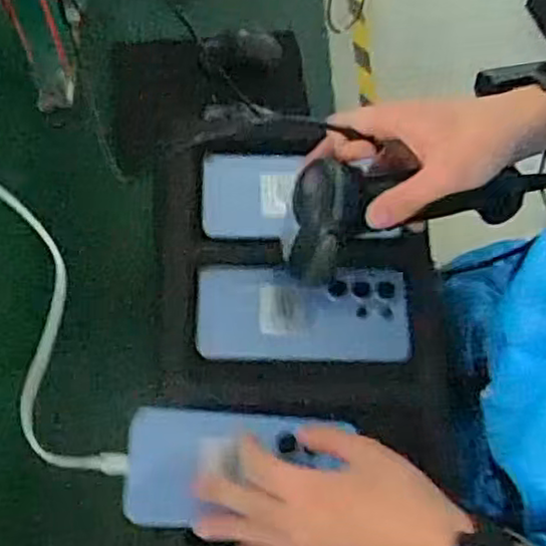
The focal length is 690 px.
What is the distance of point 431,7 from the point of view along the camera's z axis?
1.68 m

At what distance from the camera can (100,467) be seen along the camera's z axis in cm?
48.2

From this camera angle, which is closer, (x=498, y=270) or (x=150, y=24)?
(x=498, y=270)

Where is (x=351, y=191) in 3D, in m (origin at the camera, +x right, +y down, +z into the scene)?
(0.054, -0.056, 0.470)

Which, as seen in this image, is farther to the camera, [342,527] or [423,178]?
[423,178]

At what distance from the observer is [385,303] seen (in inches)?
21.88

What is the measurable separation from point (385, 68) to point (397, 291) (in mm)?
1248

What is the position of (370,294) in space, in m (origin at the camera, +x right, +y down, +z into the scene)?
(0.079, 0.017, 0.557)

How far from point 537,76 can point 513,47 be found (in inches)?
52.58

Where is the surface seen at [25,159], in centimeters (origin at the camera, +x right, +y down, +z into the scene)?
(-30.3, -14.0, 83.3)

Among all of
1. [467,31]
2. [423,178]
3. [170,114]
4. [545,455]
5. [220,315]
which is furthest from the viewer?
[467,31]

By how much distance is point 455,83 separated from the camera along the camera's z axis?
166.4cm

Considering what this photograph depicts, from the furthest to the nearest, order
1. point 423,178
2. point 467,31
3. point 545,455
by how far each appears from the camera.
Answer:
point 467,31, point 423,178, point 545,455

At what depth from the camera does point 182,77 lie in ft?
3.02

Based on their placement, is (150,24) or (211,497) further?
(150,24)

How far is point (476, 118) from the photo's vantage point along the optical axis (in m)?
0.45

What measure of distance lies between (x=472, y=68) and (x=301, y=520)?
147.7 centimetres

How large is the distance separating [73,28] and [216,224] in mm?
448

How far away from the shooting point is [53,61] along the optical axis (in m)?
0.86

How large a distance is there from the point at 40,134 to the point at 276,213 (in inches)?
16.44

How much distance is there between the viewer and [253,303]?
0.56 metres

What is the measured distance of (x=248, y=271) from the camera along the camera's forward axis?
56.8cm

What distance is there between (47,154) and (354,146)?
0.52m
